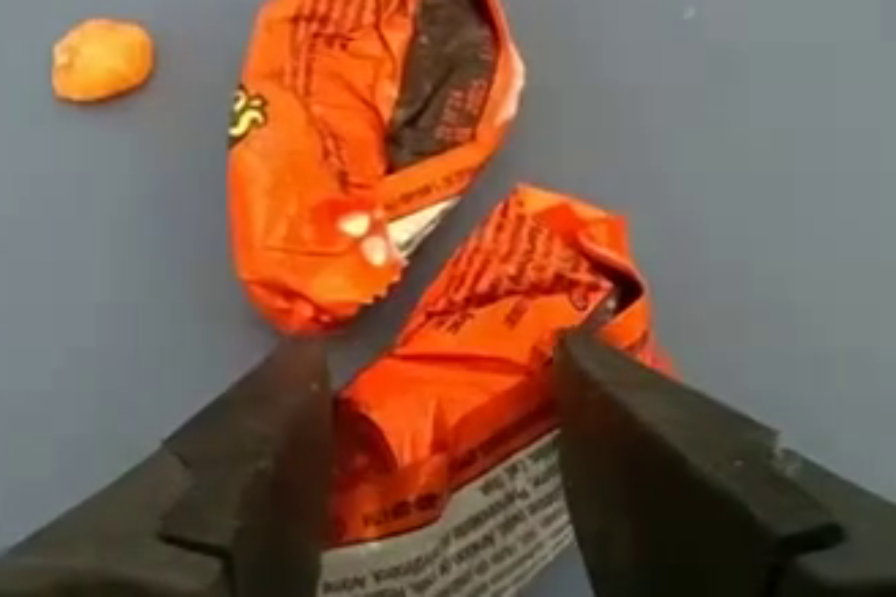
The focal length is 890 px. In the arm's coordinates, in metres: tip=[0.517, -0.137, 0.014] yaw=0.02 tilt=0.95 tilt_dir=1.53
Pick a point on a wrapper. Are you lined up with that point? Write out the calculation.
Wrapper: at (388, 451)
Going straight down, the gripper lands at: (445, 388)
Gap right in the image ~ -0.008 m
Gap up in the image ~ -0.012 m
Image right, in the arm's axes = (cos(yaw), sin(yaw)) = (cos(0.02), sin(0.02)) = (1.000, 0.020)
Image up, in the arm's axes = (-sin(yaw), cos(yaw)) = (-0.020, 1.000)
Move = gap right * image right + gap up * image up = -0.008 * (1.000, 0.020) + (-0.012) * (-0.020, 1.000) = (-0.008, -0.012) m
Target = tip + move = (0.517, -0.137) + (-0.008, -0.012) = (0.509, -0.149) m
Distance to move = sqrt((-0.008)**2 + (-0.012)**2) = 0.014 m
Lined up (within 0.02 m)? 0.014 < 0.02, so yes
